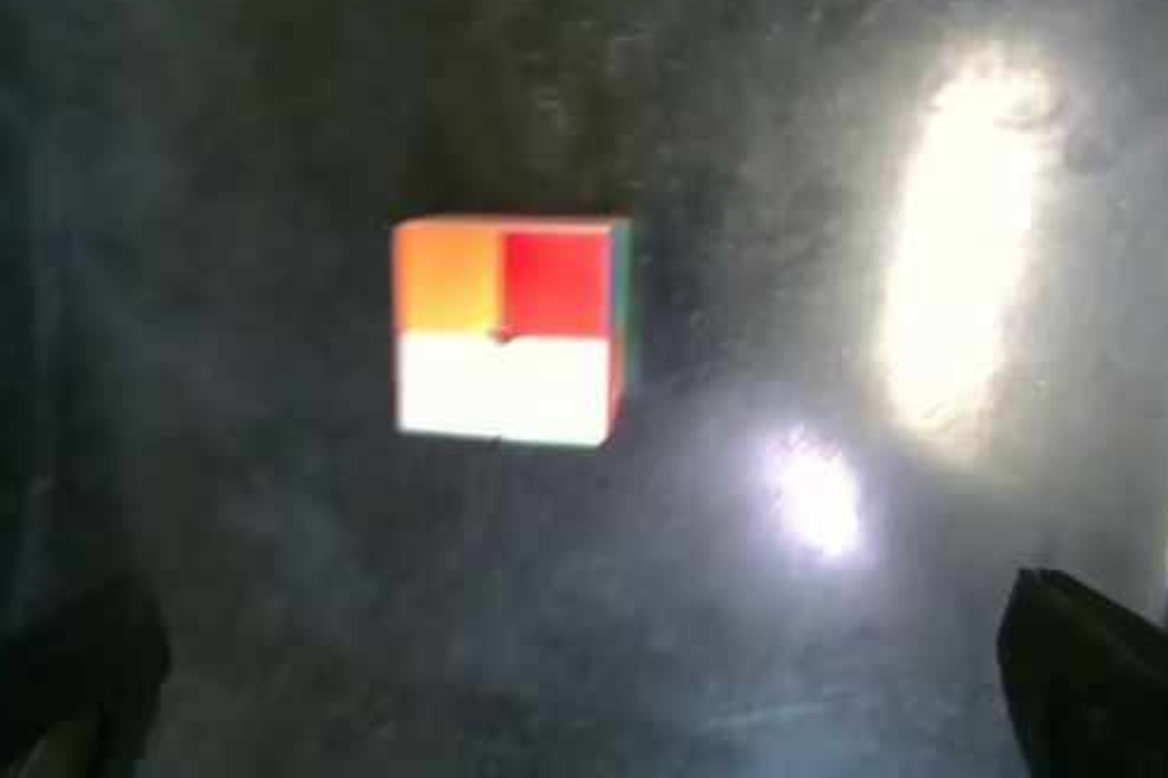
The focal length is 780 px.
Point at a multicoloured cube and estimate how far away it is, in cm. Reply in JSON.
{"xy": [509, 284], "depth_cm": 18.0}
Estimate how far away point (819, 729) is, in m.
0.244
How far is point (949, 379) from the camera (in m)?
0.213
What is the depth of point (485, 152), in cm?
22.6
